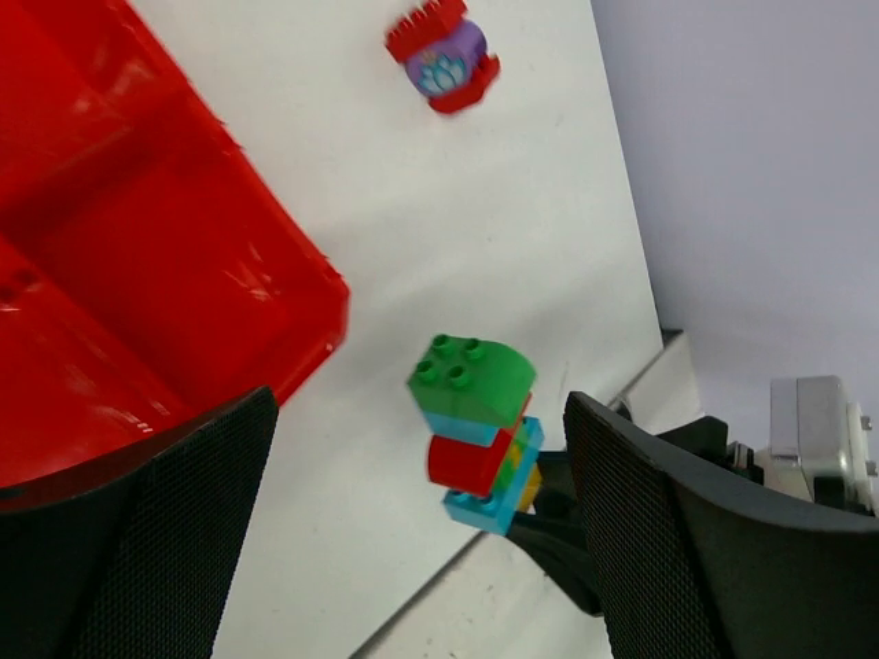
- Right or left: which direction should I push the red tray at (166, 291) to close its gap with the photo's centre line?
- Right.
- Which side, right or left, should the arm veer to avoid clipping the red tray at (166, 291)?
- Right.
